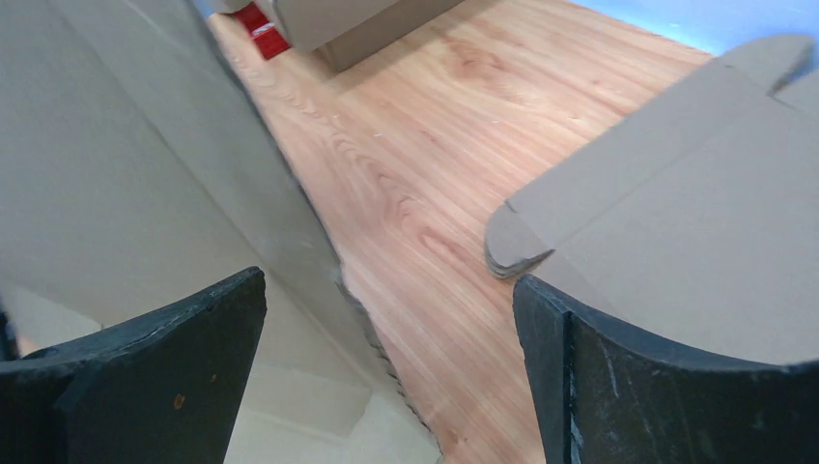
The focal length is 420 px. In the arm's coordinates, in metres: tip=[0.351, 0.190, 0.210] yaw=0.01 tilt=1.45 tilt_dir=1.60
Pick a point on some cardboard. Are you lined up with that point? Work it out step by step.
Cardboard: at (672, 215)
Where the gripper would land if lowered vertically: (442, 390)
Error right in the picture ≈ 0.195 m
Error up in the picture ≈ 0.125 m
Picture right, in the arm's axes = (cos(yaw), sin(yaw)) = (cos(0.01), sin(0.01)) = (1.000, 0.010)
Picture up, in the arm's axes = (-sin(yaw), cos(yaw)) = (-0.010, 1.000)
Move = error right × picture right + error up × picture up = 0.195 × (1.000, 0.010) + 0.125 × (-0.010, 1.000) = (0.194, 0.127) m
Goal = tip + move = (0.351, 0.190) + (0.194, 0.127) = (0.545, 0.317) m
Length of the move = √(0.194² + 0.127²) = 0.232 m
Lined up (within 0.02 m)? 0.232 ≥ 0.02, so no
